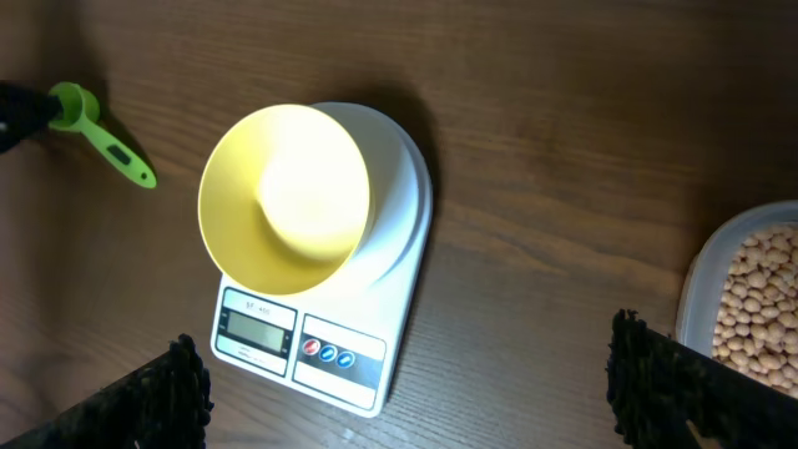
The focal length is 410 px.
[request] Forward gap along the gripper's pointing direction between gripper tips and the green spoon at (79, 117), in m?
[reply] 0.312 meters ahead.
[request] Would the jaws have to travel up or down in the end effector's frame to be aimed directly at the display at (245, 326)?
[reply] It's down in the gripper's frame.
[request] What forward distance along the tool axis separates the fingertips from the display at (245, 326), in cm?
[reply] Close to 18.4 centimeters.
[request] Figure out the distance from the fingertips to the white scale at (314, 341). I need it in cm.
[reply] Estimated at 22.2 centimeters.
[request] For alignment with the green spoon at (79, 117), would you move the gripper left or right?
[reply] Left, as far as I can tell.
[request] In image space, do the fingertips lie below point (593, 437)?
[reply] No.
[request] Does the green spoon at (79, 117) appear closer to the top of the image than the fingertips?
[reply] Yes.
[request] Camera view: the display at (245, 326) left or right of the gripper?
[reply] Should be left.
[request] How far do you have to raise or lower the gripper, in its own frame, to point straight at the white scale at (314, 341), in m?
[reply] Move 0.135 meters down.
